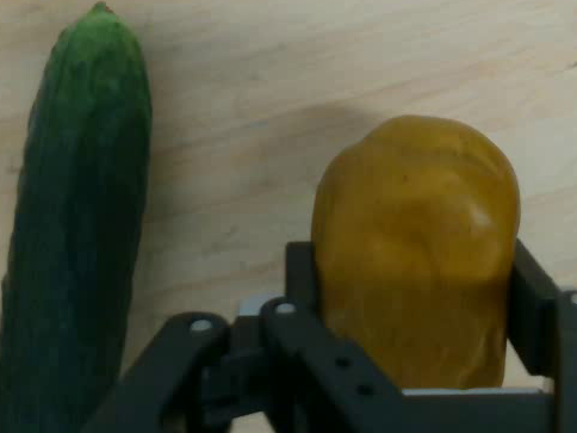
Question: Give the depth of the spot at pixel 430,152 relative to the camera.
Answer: 17.0 cm.

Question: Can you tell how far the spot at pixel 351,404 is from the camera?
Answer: It's about 10.6 cm away.

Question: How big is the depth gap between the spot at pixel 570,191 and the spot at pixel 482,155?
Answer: Approximately 7.0 cm.

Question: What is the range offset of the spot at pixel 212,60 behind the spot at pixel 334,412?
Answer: Around 14.0 cm, I think.

